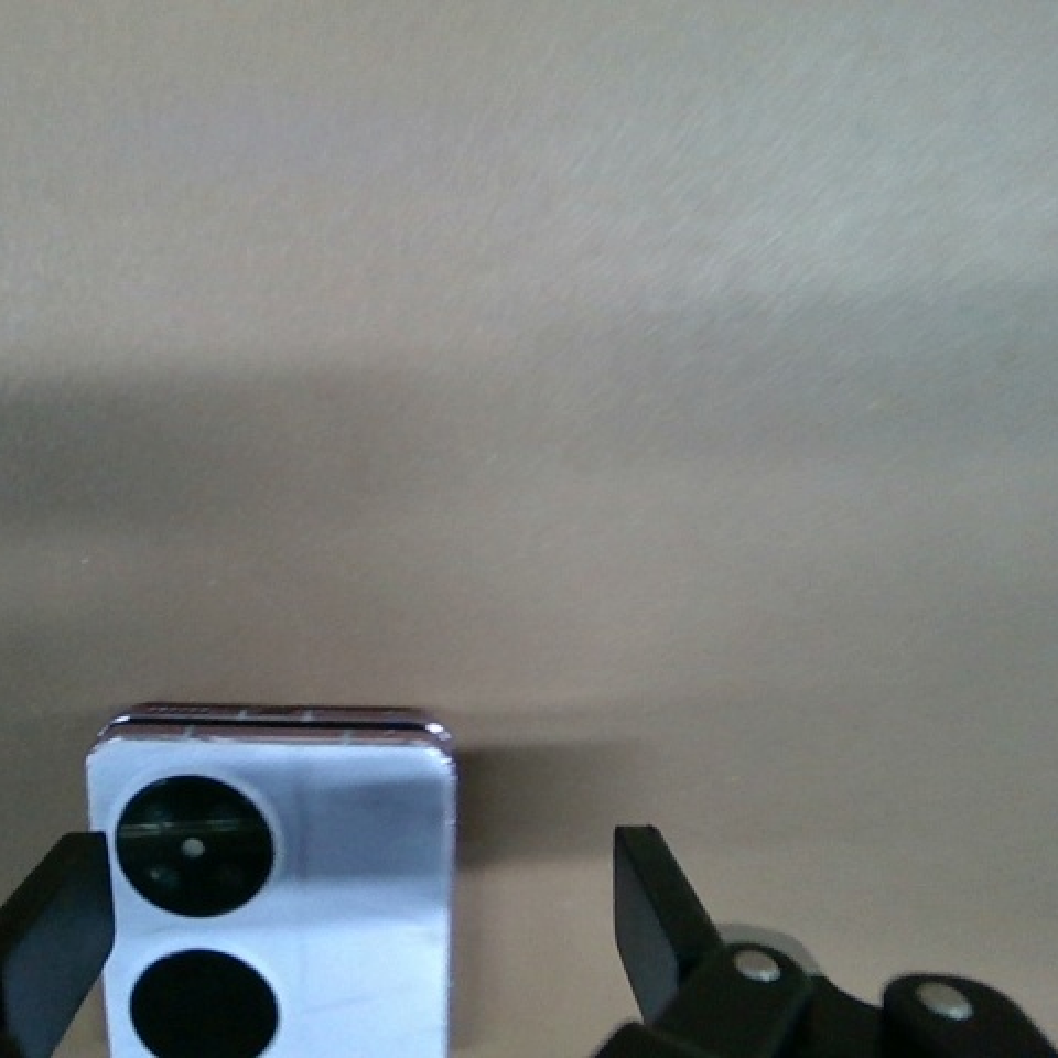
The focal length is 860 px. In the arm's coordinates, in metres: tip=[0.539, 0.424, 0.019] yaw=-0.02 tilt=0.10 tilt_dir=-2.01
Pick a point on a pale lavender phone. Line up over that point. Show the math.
Pale lavender phone: pixel (276, 884)
Going straight down, the gripper lands at: (367, 823)
Offset right in the picture ≈ -0.019 m
Offset up in the picture ≈ -0.013 m
Picture right, in the arm's axes = (cos(yaw), sin(yaw)) = (cos(-0.02), sin(-0.02)) = (1.000, -0.020)
Picture up, in the arm's axes = (-sin(yaw), cos(yaw)) = (0.020, 1.000)
Move = offset right × picture right + offset up × picture up = -0.019 × (1.000, -0.020) + (-0.013) × (0.020, 1.000) = (-0.019, -0.013) m
Target = tip + move = (0.539, 0.424) + (-0.019, -0.013) = (0.520, 0.411) m
Length of the move = √((-0.019)² + (-0.013)²) = 0.023 m
Already lined up (within 0.02 m)? 0.023 ≥ 0.02, so no
